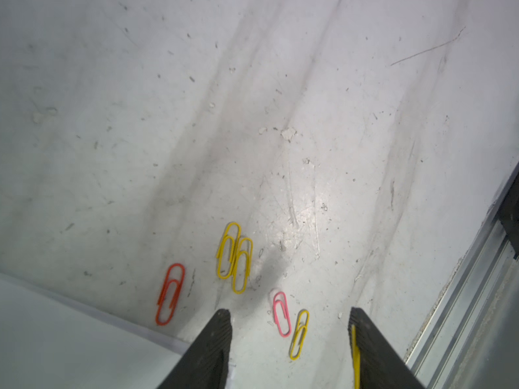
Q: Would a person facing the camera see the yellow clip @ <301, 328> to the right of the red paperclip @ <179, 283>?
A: No.
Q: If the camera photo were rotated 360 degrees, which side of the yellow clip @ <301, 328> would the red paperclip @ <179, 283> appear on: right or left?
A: Left.
